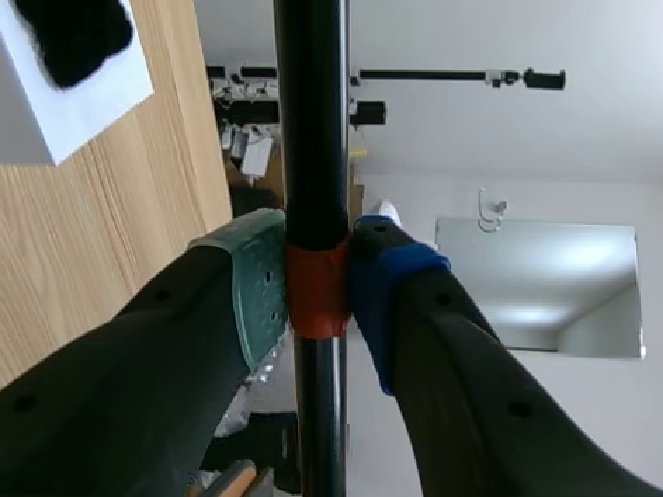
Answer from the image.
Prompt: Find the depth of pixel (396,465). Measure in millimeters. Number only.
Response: 2502

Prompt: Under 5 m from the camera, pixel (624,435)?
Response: yep

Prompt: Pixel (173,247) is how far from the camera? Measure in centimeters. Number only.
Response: 58.8

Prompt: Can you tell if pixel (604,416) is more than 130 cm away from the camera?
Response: yep

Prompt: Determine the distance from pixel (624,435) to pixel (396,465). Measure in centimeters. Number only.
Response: 102.7

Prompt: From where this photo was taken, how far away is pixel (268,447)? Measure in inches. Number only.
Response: 86.9

